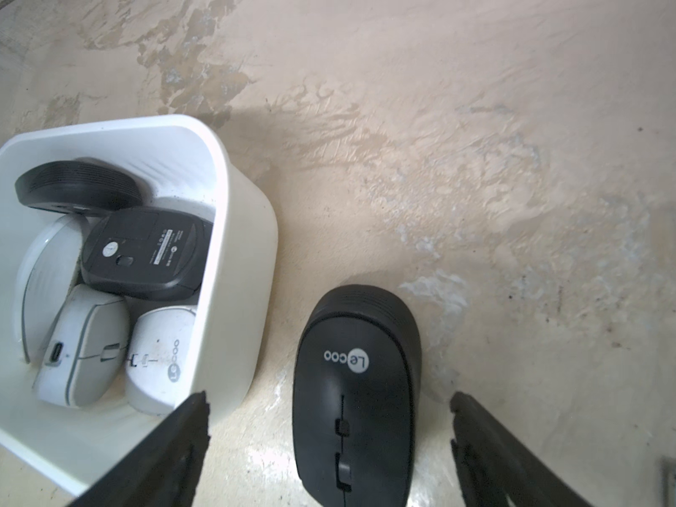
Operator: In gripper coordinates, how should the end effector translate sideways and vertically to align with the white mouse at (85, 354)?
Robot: left by 13.0cm, down by 2.4cm
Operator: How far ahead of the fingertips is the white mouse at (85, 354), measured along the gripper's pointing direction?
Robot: 4.8cm
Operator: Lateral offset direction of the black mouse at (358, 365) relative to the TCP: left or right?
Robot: right
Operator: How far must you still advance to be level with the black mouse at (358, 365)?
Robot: 2.7cm
